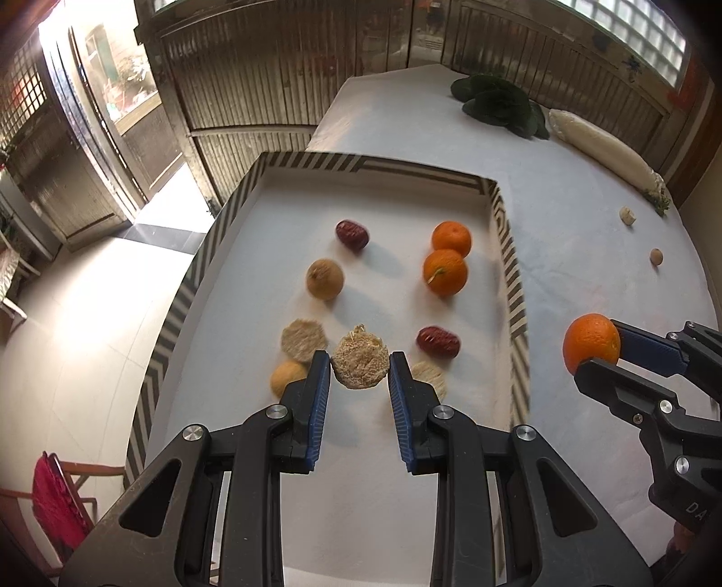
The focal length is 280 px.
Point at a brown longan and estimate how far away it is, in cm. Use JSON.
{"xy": [324, 279], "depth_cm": 17.6}
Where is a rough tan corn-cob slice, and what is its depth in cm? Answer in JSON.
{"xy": [361, 361], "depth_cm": 11.6}
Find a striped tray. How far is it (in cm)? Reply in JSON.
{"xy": [508, 253], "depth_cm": 18.4}
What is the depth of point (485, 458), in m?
0.063
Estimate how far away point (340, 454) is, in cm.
14.6
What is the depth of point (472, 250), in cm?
21.8
